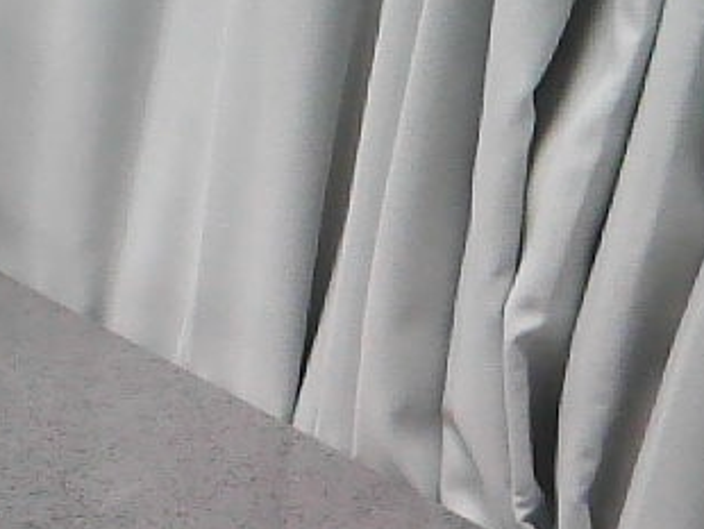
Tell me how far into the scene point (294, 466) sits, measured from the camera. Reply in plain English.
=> That's 69.0 cm.
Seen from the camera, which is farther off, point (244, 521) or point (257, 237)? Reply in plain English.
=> Farther: point (257, 237)
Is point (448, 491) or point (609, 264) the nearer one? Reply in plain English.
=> Point (609, 264) is closest.
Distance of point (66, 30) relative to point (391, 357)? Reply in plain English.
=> 35.3 cm
